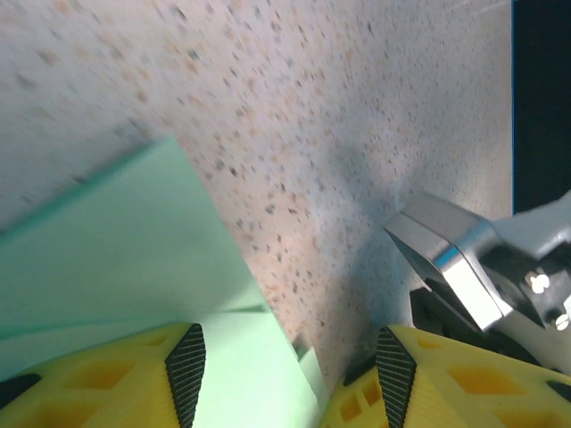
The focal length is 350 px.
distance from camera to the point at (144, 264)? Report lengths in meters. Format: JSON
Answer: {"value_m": 0.090}
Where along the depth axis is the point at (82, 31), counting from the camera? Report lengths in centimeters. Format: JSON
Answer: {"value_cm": 7.6}
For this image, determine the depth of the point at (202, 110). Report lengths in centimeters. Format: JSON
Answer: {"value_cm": 10.1}
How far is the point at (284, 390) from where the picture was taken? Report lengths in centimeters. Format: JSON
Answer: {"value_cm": 13.4}
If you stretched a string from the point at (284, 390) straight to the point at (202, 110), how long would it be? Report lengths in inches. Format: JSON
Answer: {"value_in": 4.2}
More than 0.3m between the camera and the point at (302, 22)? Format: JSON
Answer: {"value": false}
